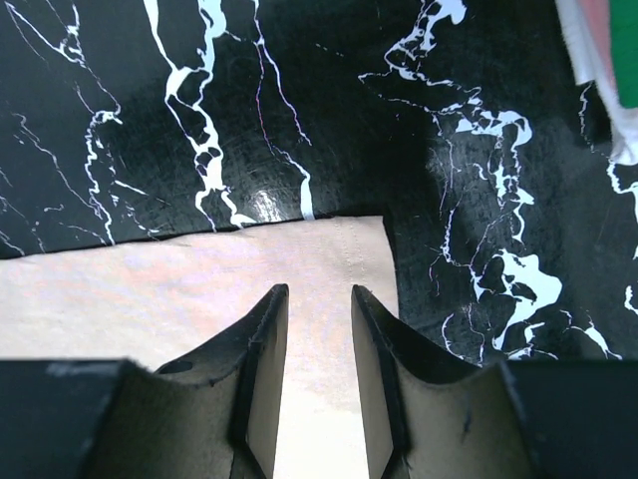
Which is the closer of the two, the spot at (x=342, y=108) or the spot at (x=358, y=452)? Use a full sentence.
Answer: Of the spot at (x=342, y=108) and the spot at (x=358, y=452), the shallower in depth is the spot at (x=342, y=108).
Which one is closer to the lens, the spot at (x=118, y=297) or the spot at (x=132, y=181), in this image? Use a full sentence.
Answer: Weighing the spot at (x=118, y=297) against the spot at (x=132, y=181) for camera distance, the nearer is the spot at (x=132, y=181).
camera-to-spot at (x=212, y=116) minus camera-to-spot at (x=151, y=451) in cm? Use a full sentence.
Answer: The spot at (x=212, y=116) is more remote from the camera than the spot at (x=151, y=451) by 14.2 centimetres.
Estimate depth: the spot at (x=387, y=344). Report lengths in cm. Use a full sentence.
Answer: The picture puts the spot at (x=387, y=344) at a depth of 8.9 centimetres.
